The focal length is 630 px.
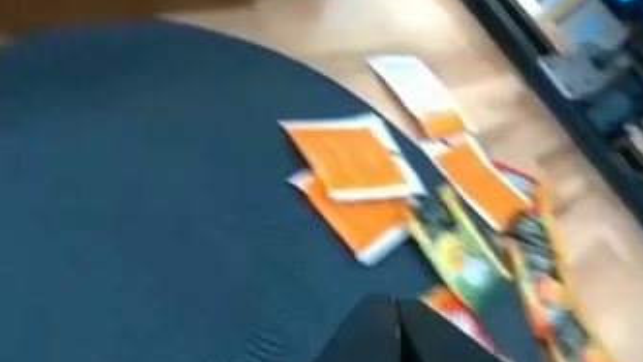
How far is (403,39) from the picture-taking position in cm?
54.3

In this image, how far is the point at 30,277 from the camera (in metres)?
0.254

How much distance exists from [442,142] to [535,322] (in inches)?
5.90

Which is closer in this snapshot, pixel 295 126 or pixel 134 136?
pixel 134 136

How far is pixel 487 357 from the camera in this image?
0.079m

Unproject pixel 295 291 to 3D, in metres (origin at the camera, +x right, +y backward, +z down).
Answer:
(-0.013, -0.321, 0.057)

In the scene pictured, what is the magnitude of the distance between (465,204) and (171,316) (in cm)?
24.4

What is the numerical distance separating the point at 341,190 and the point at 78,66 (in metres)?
0.158

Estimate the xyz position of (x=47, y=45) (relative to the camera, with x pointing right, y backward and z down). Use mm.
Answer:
(-139, -327, -69)

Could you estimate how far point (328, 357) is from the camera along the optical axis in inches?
3.13

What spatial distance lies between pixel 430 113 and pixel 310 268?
0.678 feet

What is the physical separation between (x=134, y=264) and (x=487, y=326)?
0.219 m

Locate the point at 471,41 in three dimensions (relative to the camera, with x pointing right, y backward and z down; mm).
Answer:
(147, -615, -136)

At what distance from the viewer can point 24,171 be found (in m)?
0.279

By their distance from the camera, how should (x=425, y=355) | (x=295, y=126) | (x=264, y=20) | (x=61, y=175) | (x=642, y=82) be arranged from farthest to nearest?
(x=642, y=82)
(x=264, y=20)
(x=295, y=126)
(x=61, y=175)
(x=425, y=355)

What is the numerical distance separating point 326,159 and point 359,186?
2.6cm

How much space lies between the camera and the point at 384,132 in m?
0.435

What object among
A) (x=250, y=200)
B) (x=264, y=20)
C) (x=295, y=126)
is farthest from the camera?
(x=264, y=20)

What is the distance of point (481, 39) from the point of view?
2.067ft

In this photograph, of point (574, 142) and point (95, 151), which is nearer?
point (95, 151)

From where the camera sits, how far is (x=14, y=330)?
239mm

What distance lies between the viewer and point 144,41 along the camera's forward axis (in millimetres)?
365

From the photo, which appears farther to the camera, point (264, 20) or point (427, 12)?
point (427, 12)
